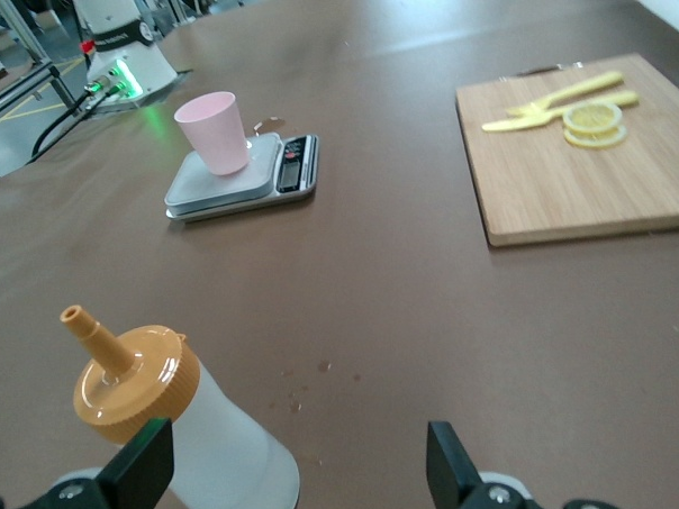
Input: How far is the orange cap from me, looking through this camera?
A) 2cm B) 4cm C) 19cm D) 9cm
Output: C
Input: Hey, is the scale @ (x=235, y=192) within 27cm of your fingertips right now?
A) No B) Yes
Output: A
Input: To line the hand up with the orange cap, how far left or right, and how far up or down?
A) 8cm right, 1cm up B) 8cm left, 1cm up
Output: B
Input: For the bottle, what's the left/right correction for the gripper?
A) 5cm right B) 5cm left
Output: B
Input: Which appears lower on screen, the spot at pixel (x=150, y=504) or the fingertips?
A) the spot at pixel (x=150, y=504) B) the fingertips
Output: A
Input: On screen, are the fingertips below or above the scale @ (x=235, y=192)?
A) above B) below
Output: B
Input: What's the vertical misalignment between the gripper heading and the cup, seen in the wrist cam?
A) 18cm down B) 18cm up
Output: B
